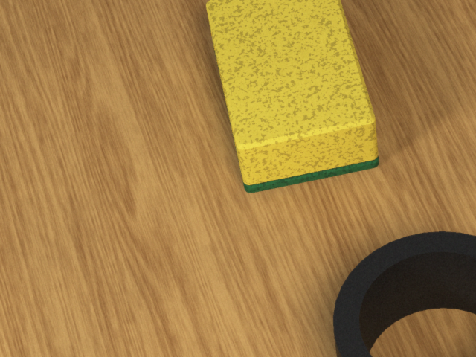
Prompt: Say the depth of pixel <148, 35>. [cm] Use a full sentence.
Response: By my estimate, pixel <148, 35> is 96.2 cm from the camera.

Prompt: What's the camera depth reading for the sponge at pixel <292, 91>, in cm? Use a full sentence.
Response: The sponge at pixel <292, 91> has a depth from the camera of 86.8 cm.

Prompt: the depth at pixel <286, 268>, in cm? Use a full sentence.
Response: The camera is separated from pixel <286, 268> by 84.4 cm.

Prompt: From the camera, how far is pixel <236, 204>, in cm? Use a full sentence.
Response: The camera's distance to pixel <236, 204> comes out to 87.4 cm.

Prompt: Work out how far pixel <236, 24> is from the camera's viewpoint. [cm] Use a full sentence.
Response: The estimated depth of pixel <236, 24> from the camera is 90.4 cm.

